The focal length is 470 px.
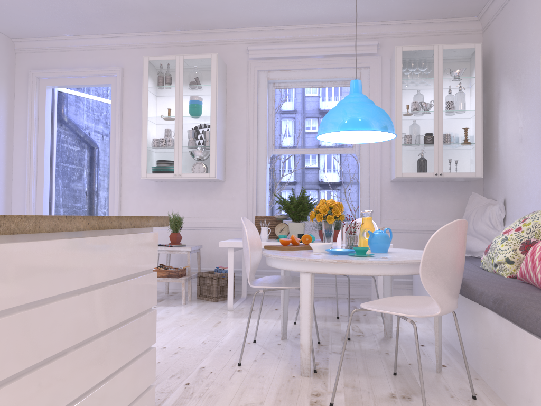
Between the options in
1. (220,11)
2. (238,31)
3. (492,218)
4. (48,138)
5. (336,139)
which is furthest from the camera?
(48,138)

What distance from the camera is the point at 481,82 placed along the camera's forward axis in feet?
14.8

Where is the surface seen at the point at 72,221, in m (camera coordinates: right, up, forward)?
(-0.56, -0.05, 1.32)

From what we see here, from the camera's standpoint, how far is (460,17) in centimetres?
486

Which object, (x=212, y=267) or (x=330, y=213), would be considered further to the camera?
(x=212, y=267)

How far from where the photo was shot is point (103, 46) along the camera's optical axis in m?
5.46

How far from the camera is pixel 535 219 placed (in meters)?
2.93

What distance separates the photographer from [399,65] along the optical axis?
4.62m

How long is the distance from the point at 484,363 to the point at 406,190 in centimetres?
271

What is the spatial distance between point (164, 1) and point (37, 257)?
158 inches

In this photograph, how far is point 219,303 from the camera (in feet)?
14.9

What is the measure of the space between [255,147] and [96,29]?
2235 millimetres

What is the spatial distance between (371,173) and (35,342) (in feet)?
13.9

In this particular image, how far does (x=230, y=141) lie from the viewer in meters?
5.24

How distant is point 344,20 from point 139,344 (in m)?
4.23

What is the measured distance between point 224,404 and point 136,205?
3.62 meters

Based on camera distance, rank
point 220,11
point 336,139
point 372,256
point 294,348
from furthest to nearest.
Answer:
1. point 220,11
2. point 336,139
3. point 294,348
4. point 372,256

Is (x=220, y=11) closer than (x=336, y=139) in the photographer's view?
No

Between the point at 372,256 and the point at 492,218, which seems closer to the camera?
the point at 372,256

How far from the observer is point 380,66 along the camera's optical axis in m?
5.02

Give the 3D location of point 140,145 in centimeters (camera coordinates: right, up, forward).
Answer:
(-150, 66, 538)

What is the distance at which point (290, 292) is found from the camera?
5.05m

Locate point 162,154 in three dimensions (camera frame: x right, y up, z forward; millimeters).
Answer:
(-1131, 514, 4928)
